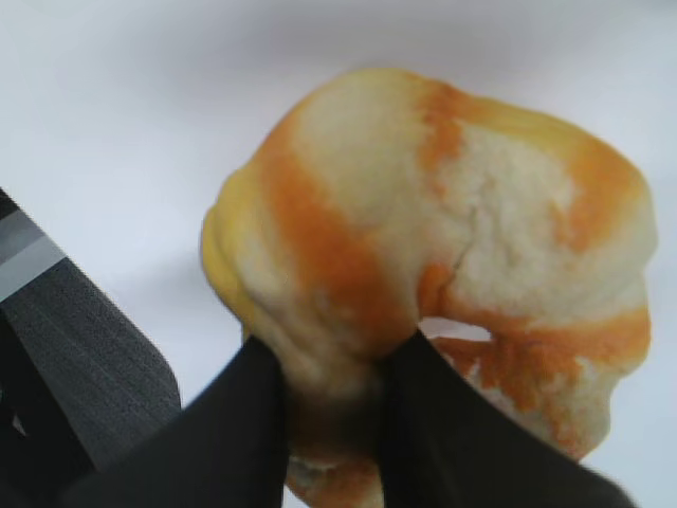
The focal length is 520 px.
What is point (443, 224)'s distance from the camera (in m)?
0.09

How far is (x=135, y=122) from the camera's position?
0.436ft

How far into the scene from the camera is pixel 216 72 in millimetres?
122

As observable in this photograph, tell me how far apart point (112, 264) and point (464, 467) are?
0.13m

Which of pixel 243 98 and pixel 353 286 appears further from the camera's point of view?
pixel 243 98

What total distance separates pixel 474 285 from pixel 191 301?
10.7 centimetres

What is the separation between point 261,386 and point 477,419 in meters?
0.03

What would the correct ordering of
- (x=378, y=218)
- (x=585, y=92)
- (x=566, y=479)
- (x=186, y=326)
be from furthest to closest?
(x=186, y=326) > (x=585, y=92) > (x=378, y=218) > (x=566, y=479)

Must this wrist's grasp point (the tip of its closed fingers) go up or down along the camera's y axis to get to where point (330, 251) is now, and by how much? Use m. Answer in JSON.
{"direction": "up", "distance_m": 0.023}

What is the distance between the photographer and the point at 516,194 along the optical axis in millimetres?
83

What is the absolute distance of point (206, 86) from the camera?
125 millimetres

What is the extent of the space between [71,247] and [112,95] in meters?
0.06

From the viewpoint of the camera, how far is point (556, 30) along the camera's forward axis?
10.7cm

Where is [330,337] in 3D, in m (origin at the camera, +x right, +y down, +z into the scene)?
(-0.002, 0.017, 0.087)

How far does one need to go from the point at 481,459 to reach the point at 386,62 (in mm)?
84

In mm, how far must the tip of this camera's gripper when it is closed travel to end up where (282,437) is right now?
31

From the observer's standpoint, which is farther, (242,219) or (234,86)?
(234,86)

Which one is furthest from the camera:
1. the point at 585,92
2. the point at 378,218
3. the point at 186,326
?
the point at 186,326

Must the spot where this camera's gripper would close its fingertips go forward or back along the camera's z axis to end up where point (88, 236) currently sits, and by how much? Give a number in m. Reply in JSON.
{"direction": "forward", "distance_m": 0.036}

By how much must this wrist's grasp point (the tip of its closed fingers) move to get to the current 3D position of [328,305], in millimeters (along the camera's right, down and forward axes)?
(-1, -14, -36)

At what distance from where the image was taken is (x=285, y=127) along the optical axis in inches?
3.53

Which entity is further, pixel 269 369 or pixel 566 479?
pixel 269 369

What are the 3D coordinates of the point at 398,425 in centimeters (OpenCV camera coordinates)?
(0.9, 3.1, 8.4)

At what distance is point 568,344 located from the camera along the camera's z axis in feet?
0.32

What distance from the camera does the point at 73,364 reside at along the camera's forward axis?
1048mm

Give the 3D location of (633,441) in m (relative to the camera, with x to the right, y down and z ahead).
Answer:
(0.100, 0.071, 0.179)

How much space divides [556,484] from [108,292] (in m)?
0.15
